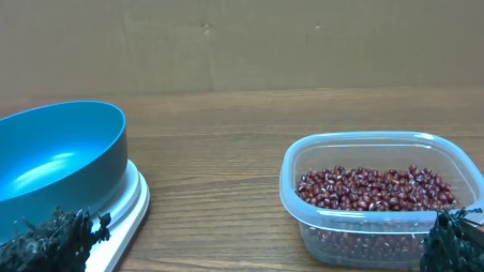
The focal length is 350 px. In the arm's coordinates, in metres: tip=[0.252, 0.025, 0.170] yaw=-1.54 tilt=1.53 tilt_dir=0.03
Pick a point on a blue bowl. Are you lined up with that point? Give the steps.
Blue bowl: pixel (38, 162)
Going straight down, the gripper lands: below the picture
Error right in the picture ≈ -0.261 m
Error up in the picture ≈ 0.241 m
Picture right, in the arm's axes = (cos(yaw), sin(yaw)) = (cos(-1.54), sin(-1.54)) = (0.031, -1.000)
Picture up, in the arm's axes = (-sin(yaw), cos(yaw)) = (1.000, 0.031)
Move = error right * picture right + error up * picture up = -0.261 * (0.031, -1.000) + 0.241 * (1.000, 0.031) = (0.233, 0.268) m
New position = tip + move = (0.252, 0.025) + (0.233, 0.268) = (0.485, 0.293) m
Length of the move = sqrt(0.233^2 + 0.268^2) = 0.355 m
Lined up (within 0.02 m)? 0.355 >= 0.02, so no
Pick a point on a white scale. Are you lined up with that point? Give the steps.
White scale: pixel (129, 208)
Going straight down, the gripper lands: below the picture
Error right in the picture ≈ -0.141 m
Error up in the picture ≈ 0.183 m
Picture right, in the arm's axes = (cos(yaw), sin(yaw)) = (cos(-1.54), sin(-1.54)) = (0.031, -1.000)
Picture up, in the arm's axes = (-sin(yaw), cos(yaw)) = (1.000, 0.031)
Move = error right * picture right + error up * picture up = -0.141 * (0.031, -1.000) + 0.183 * (1.000, 0.031) = (0.179, 0.147) m
New position = tip + move = (0.252, 0.025) + (0.179, 0.147) = (0.431, 0.172) m
Length of the move = sqrt(0.179^2 + 0.147^2) = 0.232 m
Lined up (within 0.02 m)? 0.232 >= 0.02, so no
